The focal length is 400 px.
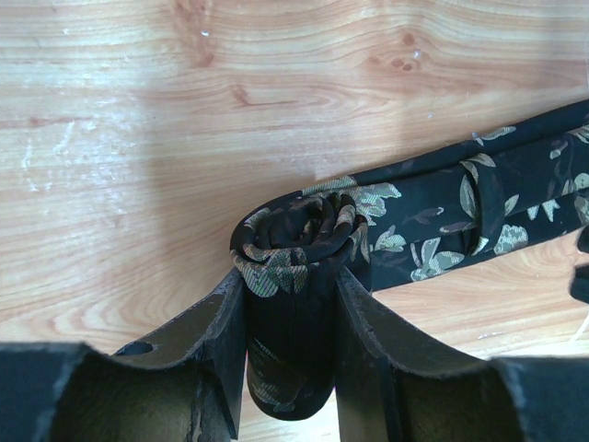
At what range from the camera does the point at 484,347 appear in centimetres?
23.8

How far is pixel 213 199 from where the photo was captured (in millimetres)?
169

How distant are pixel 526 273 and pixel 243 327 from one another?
19.5cm

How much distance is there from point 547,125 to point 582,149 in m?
0.023

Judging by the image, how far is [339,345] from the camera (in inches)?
4.15

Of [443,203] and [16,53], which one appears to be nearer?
[16,53]

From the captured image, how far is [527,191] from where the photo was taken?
0.196m

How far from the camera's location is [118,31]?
14.4cm

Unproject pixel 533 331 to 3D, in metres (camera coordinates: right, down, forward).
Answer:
(0.150, 0.070, 0.247)

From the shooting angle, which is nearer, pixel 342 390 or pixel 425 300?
pixel 342 390

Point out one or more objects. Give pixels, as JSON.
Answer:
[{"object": "small roll", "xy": [295, 244]}]

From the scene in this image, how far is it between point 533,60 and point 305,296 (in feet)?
0.567

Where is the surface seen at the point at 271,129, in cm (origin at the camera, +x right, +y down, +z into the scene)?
(-1.0, -3.9, 16.8)

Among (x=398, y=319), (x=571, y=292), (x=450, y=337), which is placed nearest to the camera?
(x=398, y=319)

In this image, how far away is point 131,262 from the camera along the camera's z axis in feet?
0.546

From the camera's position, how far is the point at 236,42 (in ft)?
0.511

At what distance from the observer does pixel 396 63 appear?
0.176m
